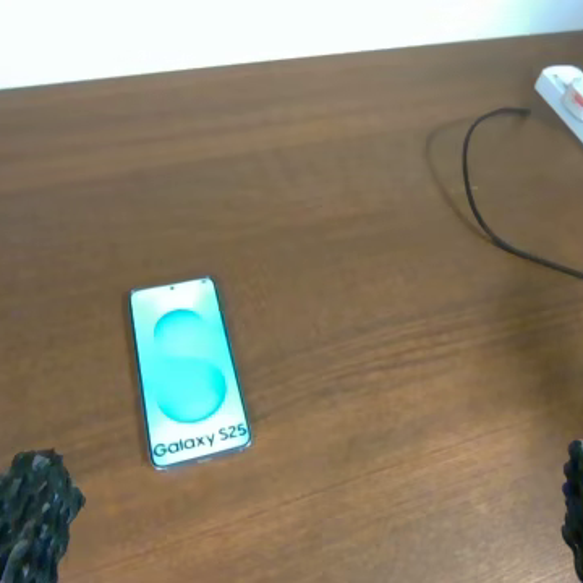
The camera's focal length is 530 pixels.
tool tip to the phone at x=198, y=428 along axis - 21.6 cm.
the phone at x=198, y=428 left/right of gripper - Left.
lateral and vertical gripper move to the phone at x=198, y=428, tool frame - 8.7 cm to the left, 17.4 cm down.
